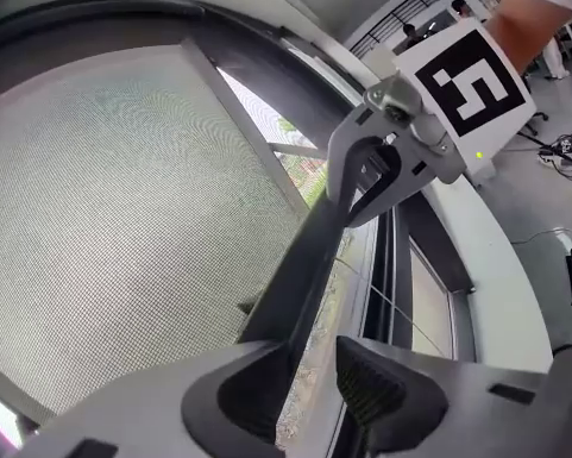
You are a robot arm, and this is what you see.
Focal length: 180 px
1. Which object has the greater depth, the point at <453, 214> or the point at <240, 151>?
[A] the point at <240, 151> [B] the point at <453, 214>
[B] the point at <453, 214>
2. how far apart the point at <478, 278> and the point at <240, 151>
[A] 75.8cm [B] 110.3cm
[B] 110.3cm
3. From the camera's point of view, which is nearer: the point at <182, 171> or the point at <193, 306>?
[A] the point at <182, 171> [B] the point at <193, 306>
[B] the point at <193, 306>
